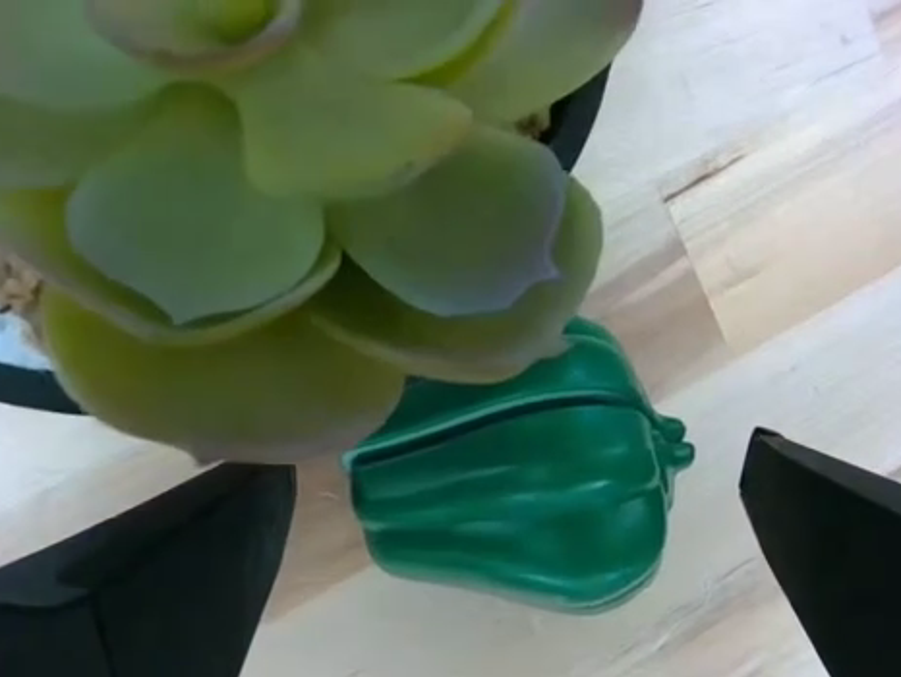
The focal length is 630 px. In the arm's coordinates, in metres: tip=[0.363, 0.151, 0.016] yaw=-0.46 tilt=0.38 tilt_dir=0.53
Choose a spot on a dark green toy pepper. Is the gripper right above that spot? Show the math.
Dark green toy pepper: at (513, 480)
Spot straight below the gripper: (514, 464)
Offset right in the image ~ -0.005 m
Offset up in the image ~ 0.001 m
Image right, in the arm's axes = (cos(yaw), sin(yaw)) = (cos(-0.46), sin(-0.46)) = (0.896, -0.444)
Image up, in the arm's axes = (-sin(yaw), cos(yaw)) = (0.444, 0.896)
Move = offset right * image right + offset up * image up = -0.005 * (0.896, -0.444) + 0.001 * (0.444, 0.896) = (-0.004, 0.003) m
New position = tip + move = (0.363, 0.151) + (-0.004, 0.003) = (0.359, 0.154) m
Distance to move = sqrt((-0.004)**2 + 0.003**2) = 0.005 m
Lined up (within 0.02 m)? 0.005 < 0.02, so yes
